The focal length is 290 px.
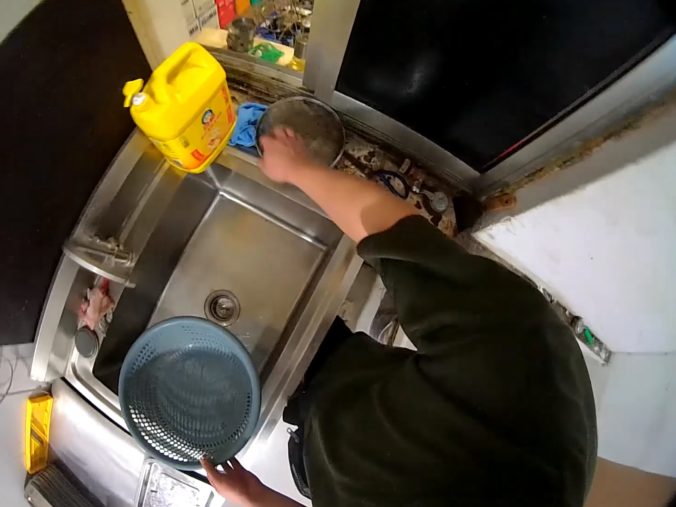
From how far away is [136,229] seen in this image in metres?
0.556

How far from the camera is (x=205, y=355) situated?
58.8 cm

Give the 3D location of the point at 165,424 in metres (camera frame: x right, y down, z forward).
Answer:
(-0.382, 0.393, 0.473)

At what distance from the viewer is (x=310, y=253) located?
1172 millimetres

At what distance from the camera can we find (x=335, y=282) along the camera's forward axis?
630 millimetres

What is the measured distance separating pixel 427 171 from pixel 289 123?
37.0cm

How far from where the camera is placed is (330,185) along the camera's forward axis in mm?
419

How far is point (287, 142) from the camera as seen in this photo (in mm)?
509

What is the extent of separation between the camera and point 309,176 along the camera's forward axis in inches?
17.90

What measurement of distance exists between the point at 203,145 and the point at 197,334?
16.84 inches

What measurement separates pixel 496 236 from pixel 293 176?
1.719ft

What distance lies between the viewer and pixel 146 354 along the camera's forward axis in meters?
0.509

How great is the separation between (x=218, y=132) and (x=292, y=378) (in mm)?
566

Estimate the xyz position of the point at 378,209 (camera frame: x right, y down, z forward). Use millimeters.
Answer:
(51, -55, 352)

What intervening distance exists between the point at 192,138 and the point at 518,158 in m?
0.704

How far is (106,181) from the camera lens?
1.423 ft

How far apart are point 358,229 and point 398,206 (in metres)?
0.062

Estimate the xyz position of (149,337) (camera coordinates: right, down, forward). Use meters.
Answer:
(-0.429, 0.196, 0.529)
